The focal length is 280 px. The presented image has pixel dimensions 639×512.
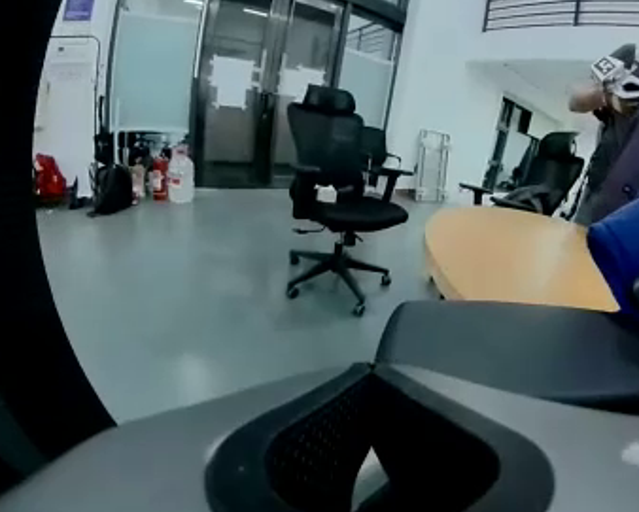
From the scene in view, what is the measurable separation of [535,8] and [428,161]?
2.790 m

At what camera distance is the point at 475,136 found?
4.191 meters

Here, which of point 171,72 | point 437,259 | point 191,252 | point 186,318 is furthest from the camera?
point 171,72

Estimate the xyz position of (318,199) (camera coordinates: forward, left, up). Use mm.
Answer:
(1539, 9, 309)

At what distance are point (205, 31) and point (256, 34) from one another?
1.818 feet

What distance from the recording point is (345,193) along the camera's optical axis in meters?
1.686

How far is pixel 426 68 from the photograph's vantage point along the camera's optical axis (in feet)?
10.833

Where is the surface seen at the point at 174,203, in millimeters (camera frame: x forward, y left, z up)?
(2701, 1433, 497)

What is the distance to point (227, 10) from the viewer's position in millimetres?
2407

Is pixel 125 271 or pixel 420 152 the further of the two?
pixel 420 152

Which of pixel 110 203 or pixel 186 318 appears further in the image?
pixel 110 203

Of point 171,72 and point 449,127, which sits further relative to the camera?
point 449,127

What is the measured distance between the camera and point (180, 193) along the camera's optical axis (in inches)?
105.34

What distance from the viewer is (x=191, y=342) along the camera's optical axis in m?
1.173

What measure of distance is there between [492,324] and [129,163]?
12.712 feet

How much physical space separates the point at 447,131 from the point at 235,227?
11.626ft

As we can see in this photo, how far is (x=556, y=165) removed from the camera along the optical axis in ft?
3.872

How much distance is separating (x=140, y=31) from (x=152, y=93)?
0.669 metres

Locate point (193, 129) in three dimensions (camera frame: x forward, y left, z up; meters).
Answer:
(2.854, 1.392, 1.331)

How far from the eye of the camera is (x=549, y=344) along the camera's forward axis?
0.396 ft

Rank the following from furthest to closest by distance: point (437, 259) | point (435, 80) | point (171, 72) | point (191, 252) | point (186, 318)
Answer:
point (435, 80) → point (171, 72) → point (191, 252) → point (186, 318) → point (437, 259)

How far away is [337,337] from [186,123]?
2795 millimetres

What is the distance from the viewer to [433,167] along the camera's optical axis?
4.074 metres
